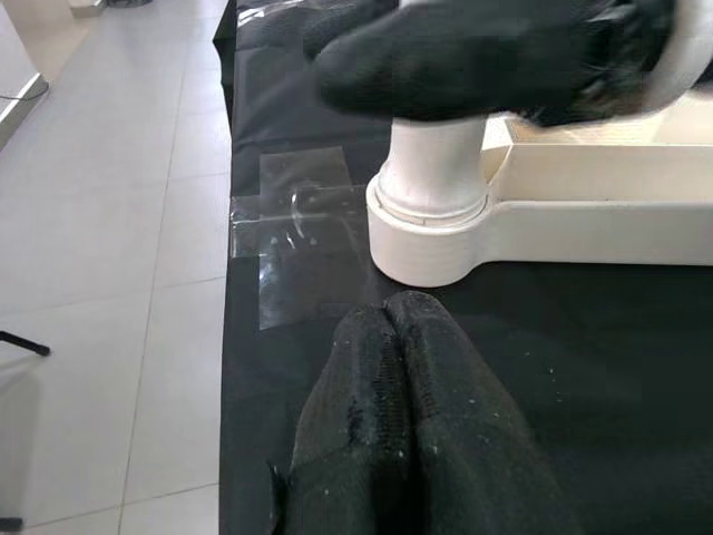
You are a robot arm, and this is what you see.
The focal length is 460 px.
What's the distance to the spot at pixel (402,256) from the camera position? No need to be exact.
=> It's roughly 0.26 m from the lens.
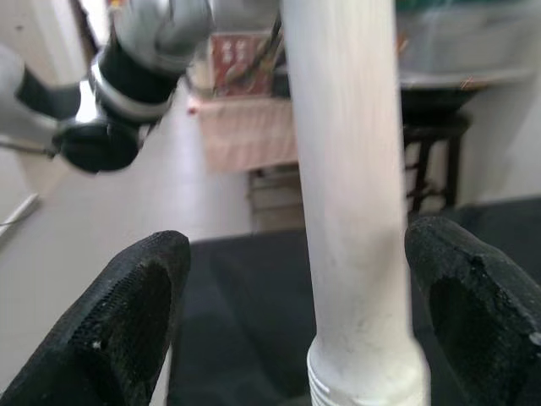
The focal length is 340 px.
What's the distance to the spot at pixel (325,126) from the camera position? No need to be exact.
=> It's roughly 0.10 m from the lens.
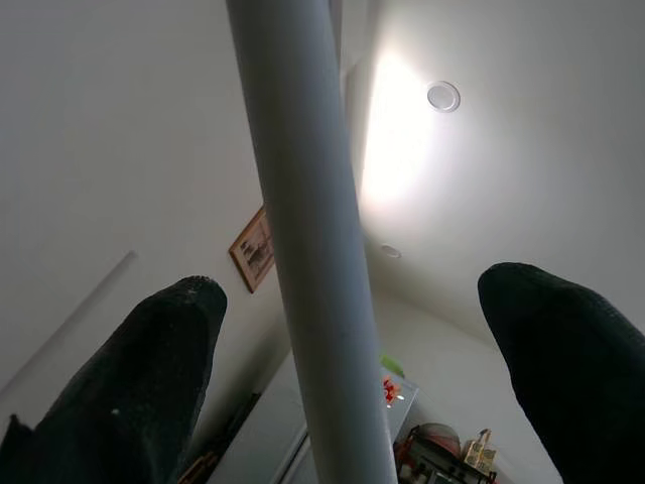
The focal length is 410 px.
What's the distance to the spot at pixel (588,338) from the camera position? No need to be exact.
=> It's roughly 0.07 m from the lens.
